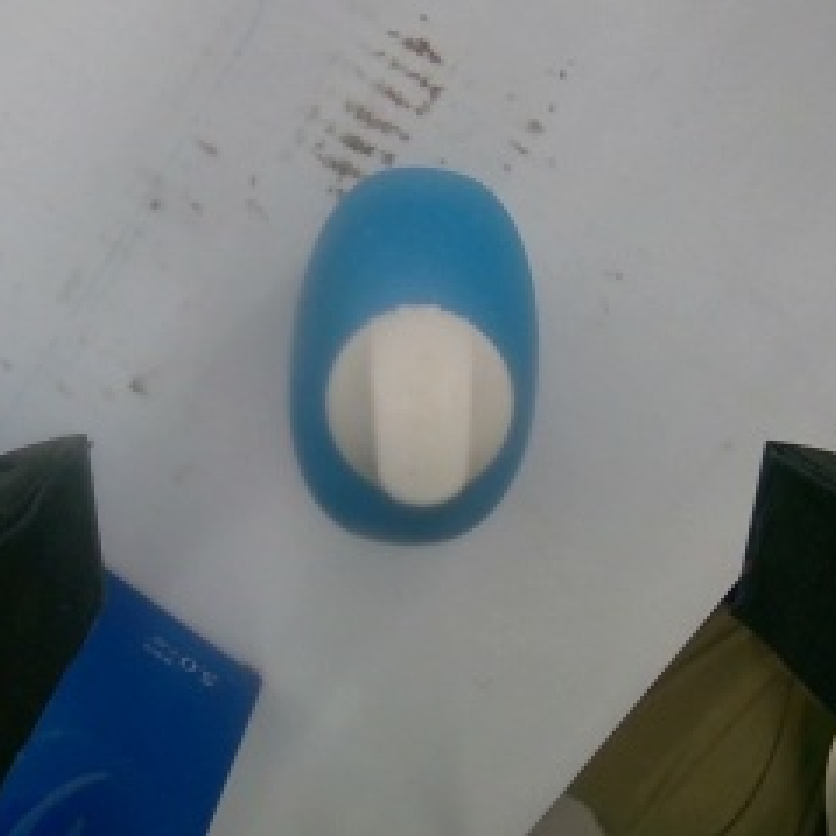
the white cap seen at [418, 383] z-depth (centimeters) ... 12.4
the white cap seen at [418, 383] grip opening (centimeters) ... 3.2
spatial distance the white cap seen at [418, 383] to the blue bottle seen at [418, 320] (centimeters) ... 1.4
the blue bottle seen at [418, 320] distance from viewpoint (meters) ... 0.132
